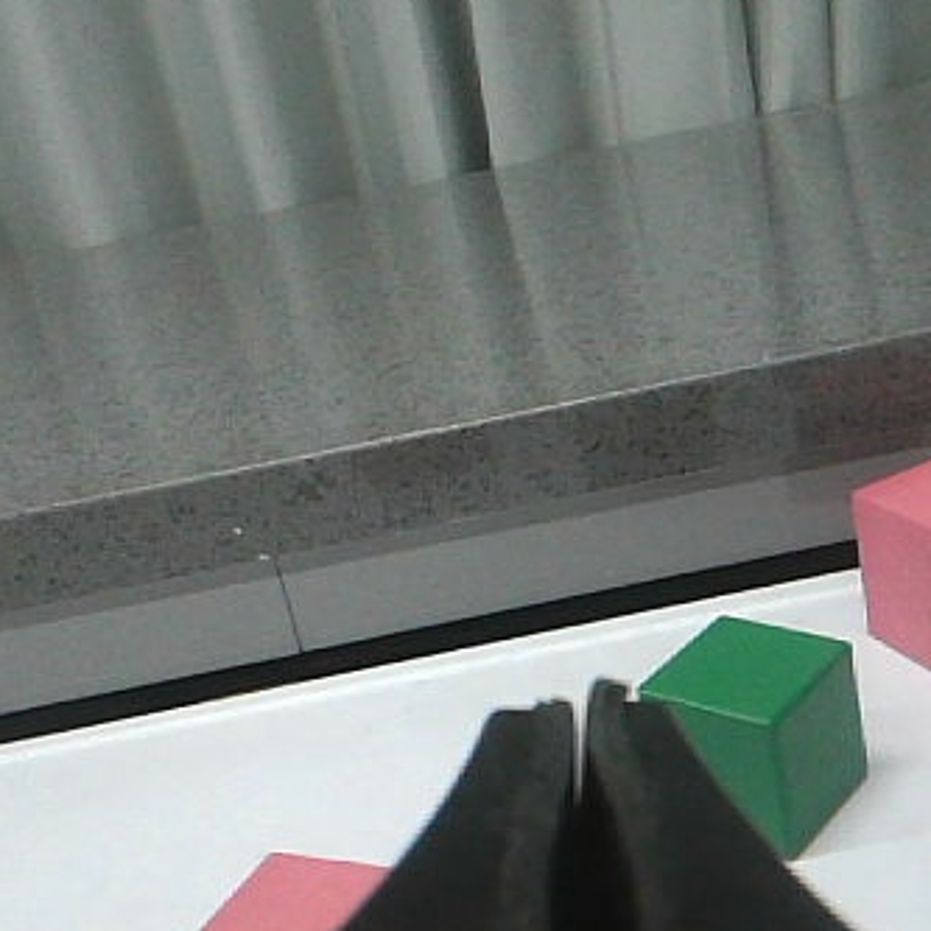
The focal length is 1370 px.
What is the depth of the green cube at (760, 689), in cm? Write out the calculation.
True size ≈ 6.5 cm
Edge pixels: (707, 629), (852, 792)
Size in the image = √((852 − 707)² + (792 − 629)²) = 218 px
Distance from the camera = focal length × true size ÷ size in the image = 1370 × 6.5 ÷ 218 = 40.8 cm
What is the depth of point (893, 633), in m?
0.491
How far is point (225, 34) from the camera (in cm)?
102.1
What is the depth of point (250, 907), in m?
0.336
